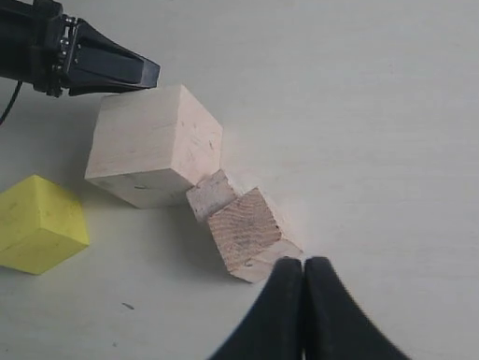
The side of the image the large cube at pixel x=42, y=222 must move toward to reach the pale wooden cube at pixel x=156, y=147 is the right.
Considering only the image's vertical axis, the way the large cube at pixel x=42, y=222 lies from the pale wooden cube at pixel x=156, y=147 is down.
